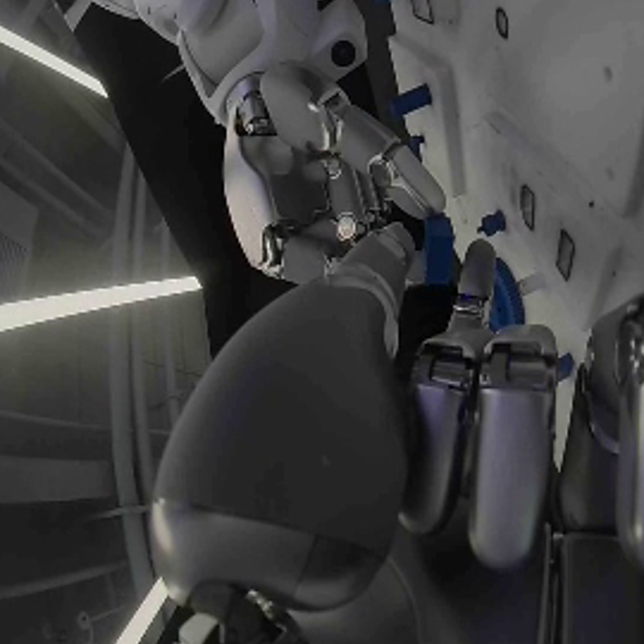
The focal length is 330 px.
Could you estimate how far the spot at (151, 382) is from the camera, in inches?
86.7in
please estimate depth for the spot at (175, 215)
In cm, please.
153.3cm
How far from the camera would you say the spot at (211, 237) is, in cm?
155.1cm
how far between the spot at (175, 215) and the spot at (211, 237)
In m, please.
0.214m
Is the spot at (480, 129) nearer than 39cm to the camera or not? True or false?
True
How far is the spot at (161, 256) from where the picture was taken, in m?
2.475m
